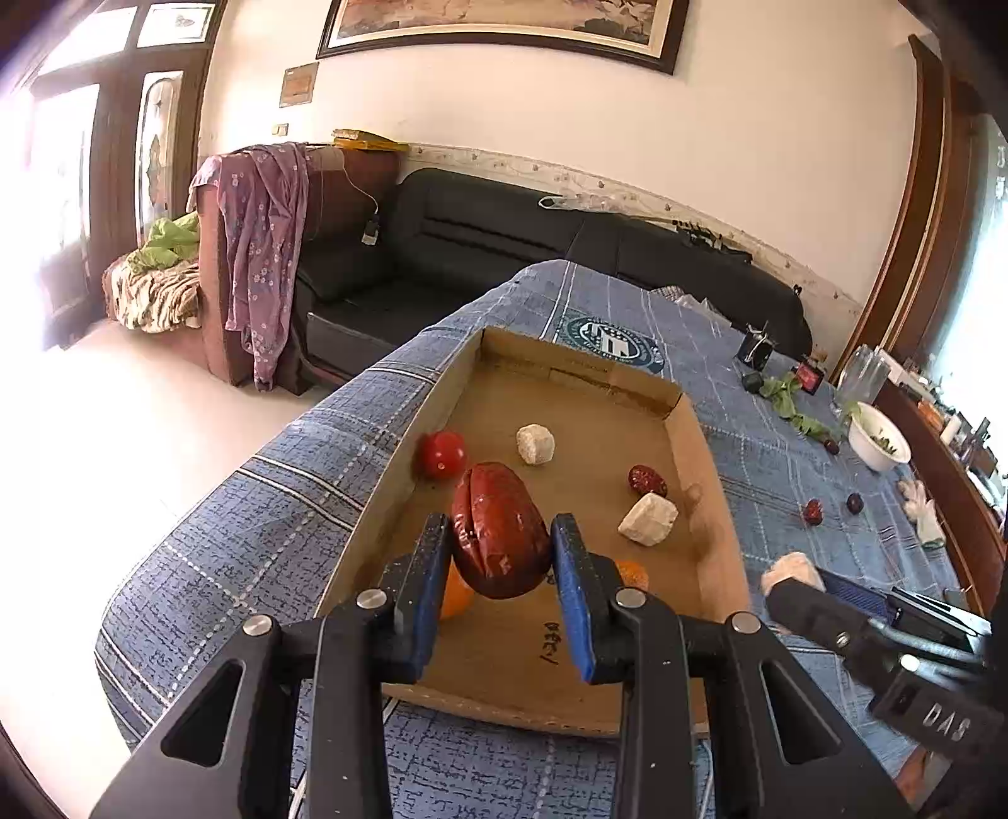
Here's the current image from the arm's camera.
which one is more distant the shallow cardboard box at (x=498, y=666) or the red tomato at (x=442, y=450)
Farther: the red tomato

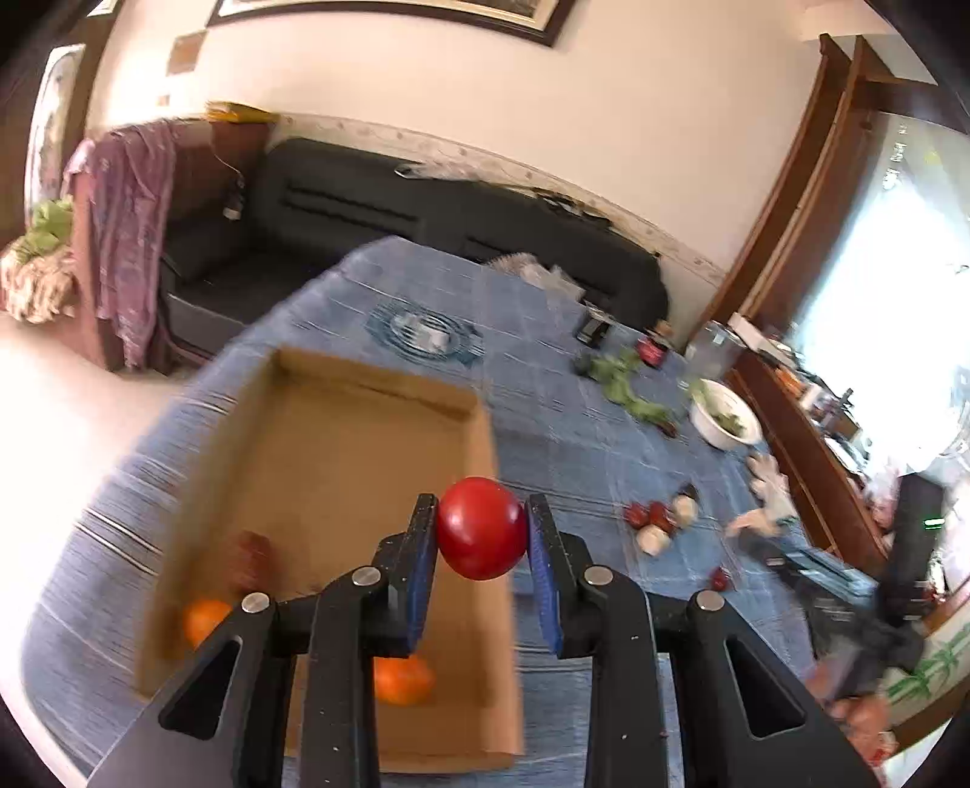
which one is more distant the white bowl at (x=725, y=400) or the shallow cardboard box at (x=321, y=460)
Farther: the white bowl

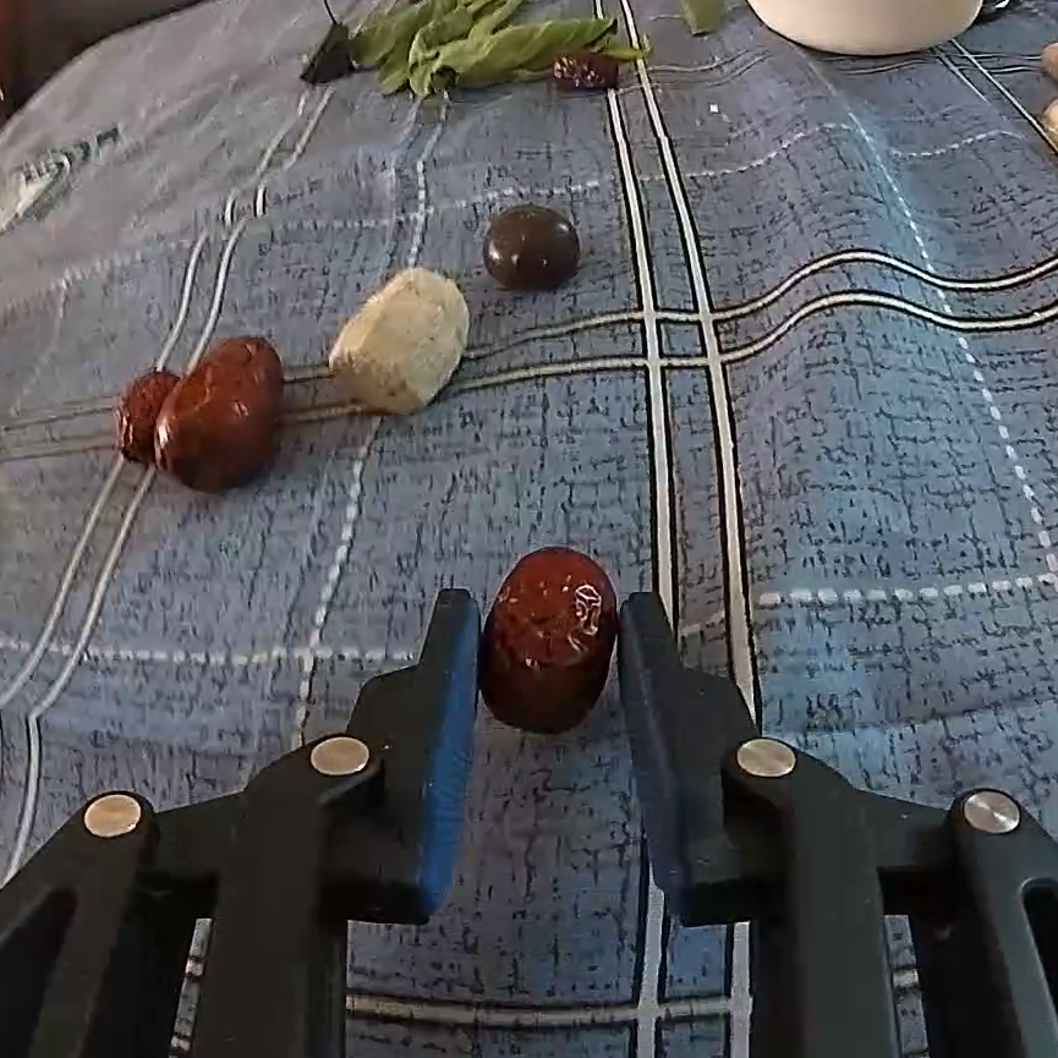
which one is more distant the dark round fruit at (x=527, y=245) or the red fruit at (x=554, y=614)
Farther: the dark round fruit

